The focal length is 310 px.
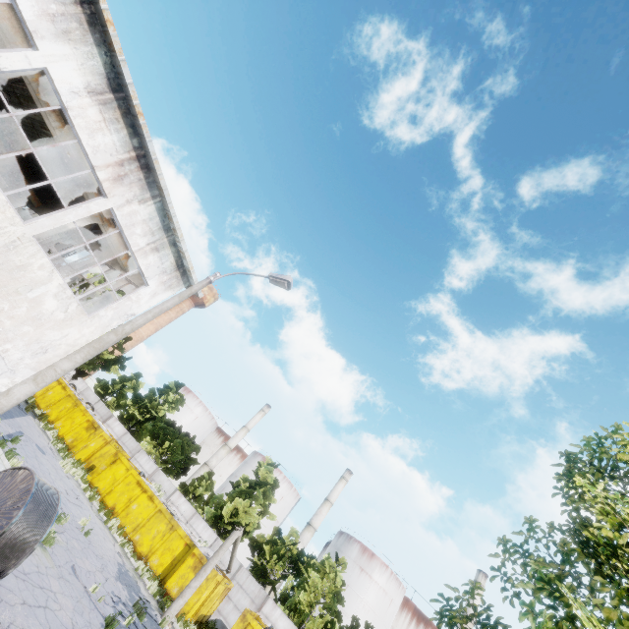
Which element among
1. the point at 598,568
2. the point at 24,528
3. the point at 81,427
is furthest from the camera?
the point at 81,427

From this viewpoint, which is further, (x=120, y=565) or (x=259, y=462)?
(x=259, y=462)

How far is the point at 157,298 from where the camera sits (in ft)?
48.5

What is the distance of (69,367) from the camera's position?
27.2ft

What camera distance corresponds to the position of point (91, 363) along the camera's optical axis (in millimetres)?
37375

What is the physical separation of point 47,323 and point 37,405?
2142cm

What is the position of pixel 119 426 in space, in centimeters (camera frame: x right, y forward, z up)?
(-2037, 3284, -1165)

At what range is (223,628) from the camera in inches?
865

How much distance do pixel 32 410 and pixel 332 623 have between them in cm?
2772

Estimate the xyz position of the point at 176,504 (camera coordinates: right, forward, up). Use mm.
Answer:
(-12102, 27562, -16667)

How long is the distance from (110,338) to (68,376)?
36433 millimetres

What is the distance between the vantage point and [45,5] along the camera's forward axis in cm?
830

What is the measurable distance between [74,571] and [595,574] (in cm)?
1532

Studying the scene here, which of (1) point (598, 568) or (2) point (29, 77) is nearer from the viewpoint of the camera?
(1) point (598, 568)

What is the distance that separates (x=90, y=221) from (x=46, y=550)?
12.5 metres

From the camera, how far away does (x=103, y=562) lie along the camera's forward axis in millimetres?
14148

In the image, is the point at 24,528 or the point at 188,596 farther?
the point at 188,596

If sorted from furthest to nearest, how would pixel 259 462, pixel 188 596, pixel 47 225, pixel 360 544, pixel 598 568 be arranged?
1. pixel 360 544
2. pixel 259 462
3. pixel 188 596
4. pixel 47 225
5. pixel 598 568

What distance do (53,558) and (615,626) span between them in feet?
49.7

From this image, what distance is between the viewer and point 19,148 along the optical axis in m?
22.0

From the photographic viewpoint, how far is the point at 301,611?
24953 mm

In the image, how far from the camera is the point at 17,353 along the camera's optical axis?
36.8 ft

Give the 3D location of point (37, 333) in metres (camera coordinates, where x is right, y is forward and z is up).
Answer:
(-10.10, 11.48, -0.70)
